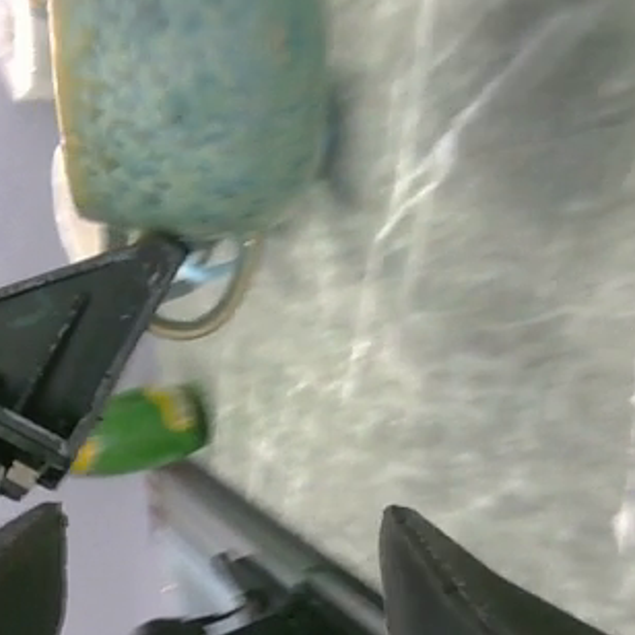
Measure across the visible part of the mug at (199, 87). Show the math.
Real span ≈ 9.0 cm
Opposite edges: (56, 87), (330, 87)
Span in the image = 330 - 56 = 274 px
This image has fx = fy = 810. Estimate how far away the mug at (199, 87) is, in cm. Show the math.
Depth = focal length * real span / span in the image = 810 * 9.0 / 274 = 26.6 cm
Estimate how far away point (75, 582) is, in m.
0.825
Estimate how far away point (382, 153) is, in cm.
40.9
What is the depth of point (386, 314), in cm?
43.7
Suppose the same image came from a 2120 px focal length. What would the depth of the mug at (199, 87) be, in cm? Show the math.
Depth = focal length * real span / span in the image = 2120 * 9.0 / 274 = 69.6 cm
